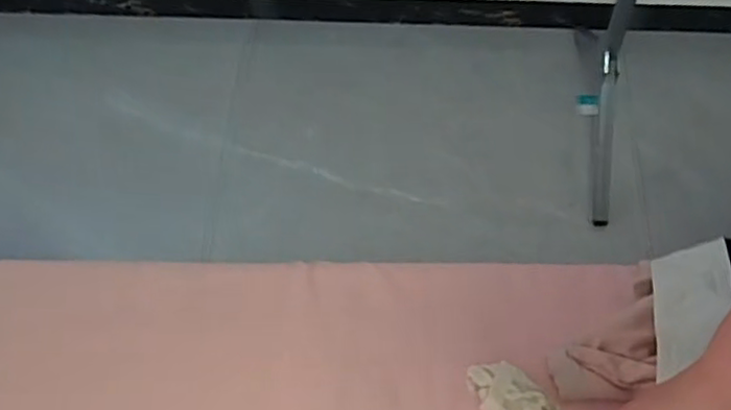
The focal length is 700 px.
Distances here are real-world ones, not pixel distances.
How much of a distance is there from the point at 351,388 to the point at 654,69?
112.3 cm

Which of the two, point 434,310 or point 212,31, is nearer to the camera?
point 434,310

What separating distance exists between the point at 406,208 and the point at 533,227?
244mm

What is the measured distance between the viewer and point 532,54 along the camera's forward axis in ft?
4.877

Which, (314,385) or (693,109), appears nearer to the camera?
(314,385)

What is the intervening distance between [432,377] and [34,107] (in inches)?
48.76

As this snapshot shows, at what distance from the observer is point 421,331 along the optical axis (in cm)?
62.1

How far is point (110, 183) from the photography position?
1.481 meters

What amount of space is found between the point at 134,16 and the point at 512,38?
0.837m

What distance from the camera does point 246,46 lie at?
1.530 m

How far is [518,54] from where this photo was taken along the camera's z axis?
149.2 cm

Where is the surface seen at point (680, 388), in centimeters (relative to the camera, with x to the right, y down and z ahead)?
(19.6, 11.4, 41.4)

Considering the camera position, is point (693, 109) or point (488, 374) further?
point (693, 109)

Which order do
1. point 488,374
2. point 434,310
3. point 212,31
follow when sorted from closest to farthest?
point 488,374 → point 434,310 → point 212,31

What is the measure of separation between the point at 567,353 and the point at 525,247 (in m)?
0.725

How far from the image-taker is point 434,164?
1405 mm

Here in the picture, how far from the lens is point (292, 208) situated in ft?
4.639

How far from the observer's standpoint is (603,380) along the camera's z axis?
0.570m

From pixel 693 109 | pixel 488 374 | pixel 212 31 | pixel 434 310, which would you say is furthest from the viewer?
pixel 212 31

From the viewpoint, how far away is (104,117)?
151.3cm

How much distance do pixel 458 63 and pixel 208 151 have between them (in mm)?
547

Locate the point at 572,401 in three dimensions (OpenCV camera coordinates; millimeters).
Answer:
(175, 164, 572)

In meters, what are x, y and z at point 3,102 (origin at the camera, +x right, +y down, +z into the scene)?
(-0.718, -0.209, 1.545)
